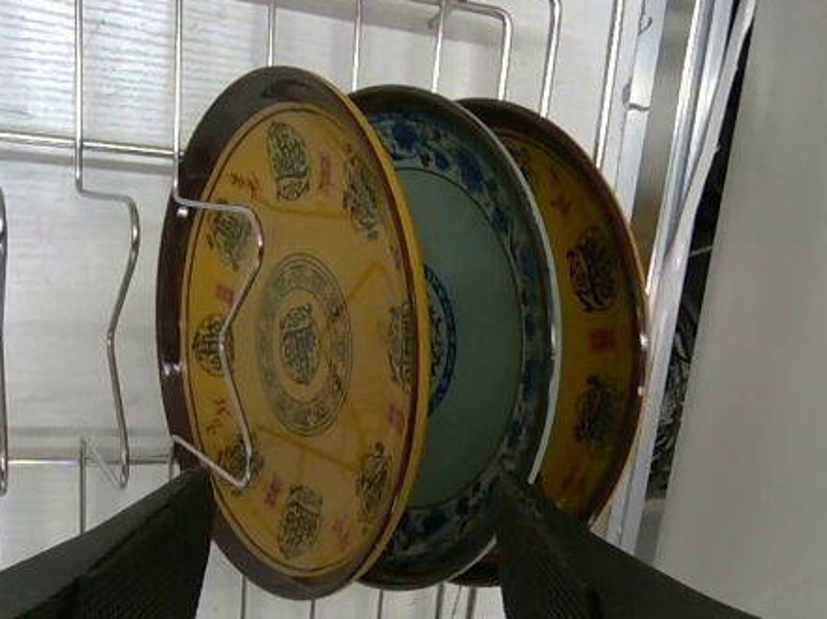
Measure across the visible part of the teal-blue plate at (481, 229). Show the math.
Actual size ~ 12.2 cm
Edge pixels: (453, 104), (464, 569)
Size in the image = sqrt((464 - 453)**2 + (569 - 104)**2) = 465 px
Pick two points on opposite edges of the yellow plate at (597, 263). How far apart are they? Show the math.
Actual size ~ 10.0 cm
Edge pixels: (539, 116), (613, 488)
Size in the image = sqrt((613 - 539)**2 + (488 - 116)**2) = 379 px
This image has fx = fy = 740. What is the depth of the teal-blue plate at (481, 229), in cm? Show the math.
Depth = focal length * actual size / size in the image = 740 * 12.2 / 465 = 19.4 cm
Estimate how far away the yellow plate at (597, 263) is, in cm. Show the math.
Depth = focal length * actual size / size in the image = 740 * 10.0 / 379 = 19.5 cm
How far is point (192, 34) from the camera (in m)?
0.26
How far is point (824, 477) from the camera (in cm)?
34.0
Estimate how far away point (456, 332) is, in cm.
21.3
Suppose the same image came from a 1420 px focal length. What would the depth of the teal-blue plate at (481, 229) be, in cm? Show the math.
Depth = focal length * actual size / size in the image = 1420 * 12.2 / 465 = 37.3 cm
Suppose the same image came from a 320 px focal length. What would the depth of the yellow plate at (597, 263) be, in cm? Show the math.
Depth = focal length * actual size / size in the image = 320 * 10.0 / 379 = 8.4 cm
